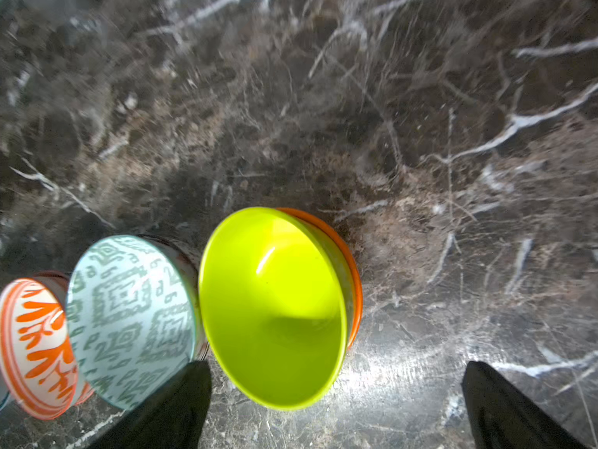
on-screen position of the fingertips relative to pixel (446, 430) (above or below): Above.
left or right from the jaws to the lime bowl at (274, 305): Left.
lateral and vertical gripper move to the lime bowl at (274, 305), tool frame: Left by 0.05 m, then down by 0.06 m.
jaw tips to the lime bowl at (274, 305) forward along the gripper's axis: 0.10 m.
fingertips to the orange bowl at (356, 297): 0.08 m.
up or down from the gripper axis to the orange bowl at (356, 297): Down.
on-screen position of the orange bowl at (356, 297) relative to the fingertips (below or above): Above.
